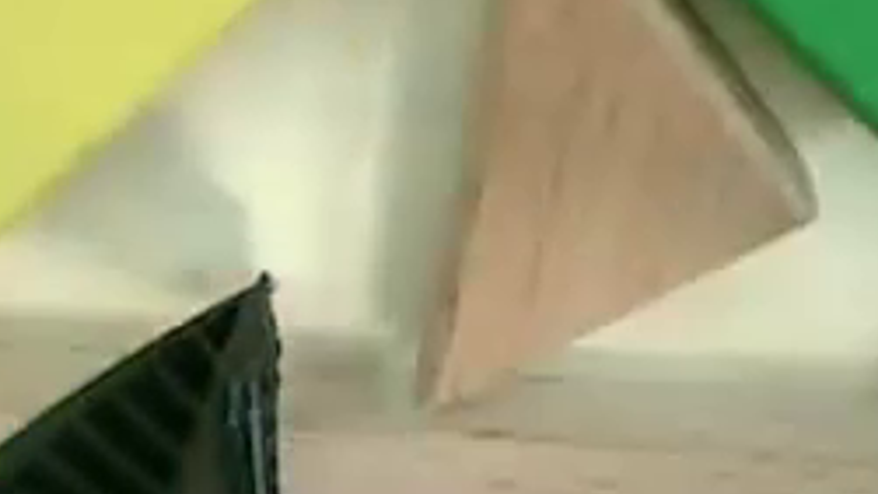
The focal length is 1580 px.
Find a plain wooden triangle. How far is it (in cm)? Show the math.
Pixel: (634, 169)
Opposite edges: (477, 108), (803, 169)
Apparent size = sqrt((803 - 477)**2 + (169 - 108)**2) = 332 px
Physical size ~ 2.2 cm
Depth = focal length * physical size / apparent size = 1580 * 2.2 / 332 = 10.5 cm
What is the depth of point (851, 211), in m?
0.12
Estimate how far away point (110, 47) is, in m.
0.11
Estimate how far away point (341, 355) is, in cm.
12.8
